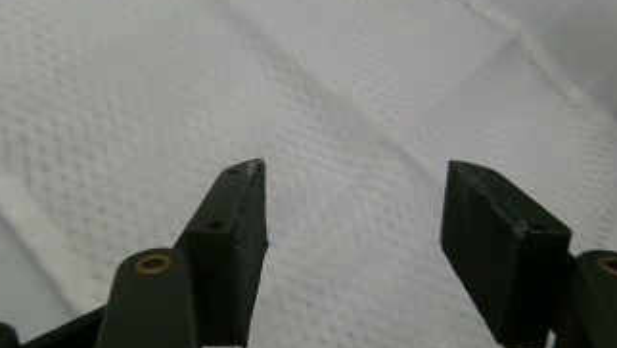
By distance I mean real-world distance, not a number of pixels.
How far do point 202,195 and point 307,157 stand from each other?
0.168 feet

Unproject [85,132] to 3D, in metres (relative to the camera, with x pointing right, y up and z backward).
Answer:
(-0.093, 0.017, -0.175)

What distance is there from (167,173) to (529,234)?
143mm

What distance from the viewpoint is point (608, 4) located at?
1.036ft

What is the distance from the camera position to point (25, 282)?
0.15 m

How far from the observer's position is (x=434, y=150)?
8.46 inches

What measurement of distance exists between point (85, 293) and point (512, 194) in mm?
144

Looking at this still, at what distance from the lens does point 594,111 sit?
0.26 m

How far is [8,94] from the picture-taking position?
6.84 inches

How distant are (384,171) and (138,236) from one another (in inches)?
4.46

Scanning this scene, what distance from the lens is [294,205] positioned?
183 millimetres

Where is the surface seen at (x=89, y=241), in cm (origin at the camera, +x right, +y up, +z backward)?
(-8.3, -2.6, -15.7)

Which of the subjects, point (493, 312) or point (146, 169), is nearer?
point (493, 312)

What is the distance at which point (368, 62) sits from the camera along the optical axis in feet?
0.76

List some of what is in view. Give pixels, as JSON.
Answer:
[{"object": "mesh", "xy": [196, 73]}]

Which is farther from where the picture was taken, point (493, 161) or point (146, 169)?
point (493, 161)

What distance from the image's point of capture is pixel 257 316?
15.9cm

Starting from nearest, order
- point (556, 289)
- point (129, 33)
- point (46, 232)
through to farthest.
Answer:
1. point (556, 289)
2. point (46, 232)
3. point (129, 33)
